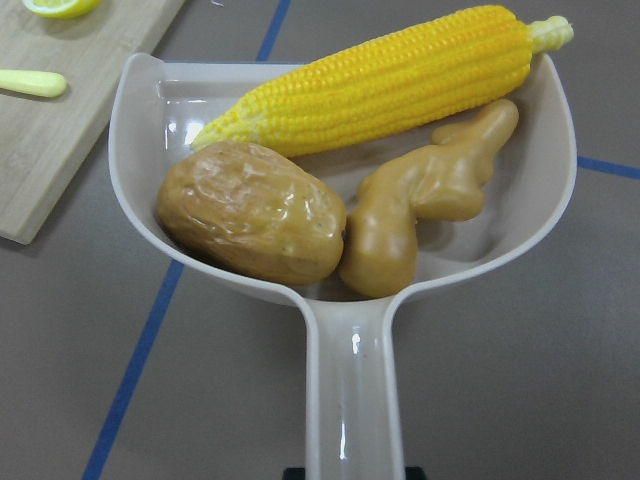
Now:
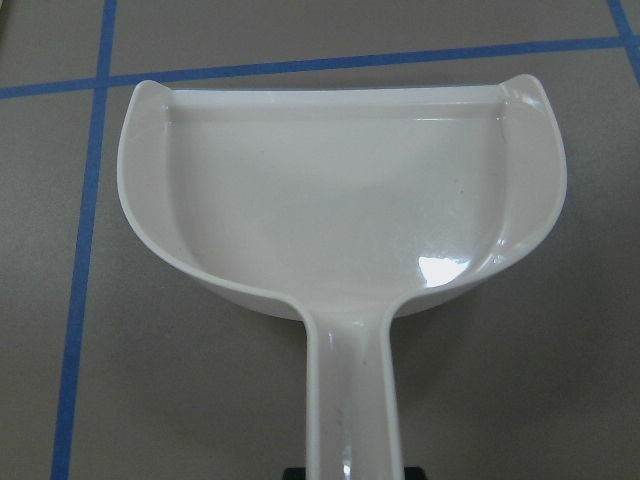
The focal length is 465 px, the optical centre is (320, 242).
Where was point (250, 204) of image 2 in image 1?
hidden
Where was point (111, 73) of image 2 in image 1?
hidden
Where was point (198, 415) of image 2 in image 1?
[275, 415]
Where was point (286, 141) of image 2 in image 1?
hidden
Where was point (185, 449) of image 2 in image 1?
[255, 440]
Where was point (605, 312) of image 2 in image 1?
out of view
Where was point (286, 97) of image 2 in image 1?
hidden
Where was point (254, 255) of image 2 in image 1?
hidden
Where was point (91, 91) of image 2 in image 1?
hidden
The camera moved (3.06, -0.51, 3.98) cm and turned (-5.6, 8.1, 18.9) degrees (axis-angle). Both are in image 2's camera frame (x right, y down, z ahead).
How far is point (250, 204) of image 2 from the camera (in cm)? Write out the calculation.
Same point in image 1: hidden, so can't triangulate
Depth ≈ 26.9 cm
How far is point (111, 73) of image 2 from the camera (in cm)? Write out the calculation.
Same point in image 1: hidden, so can't triangulate
Depth ≈ 34.7 cm
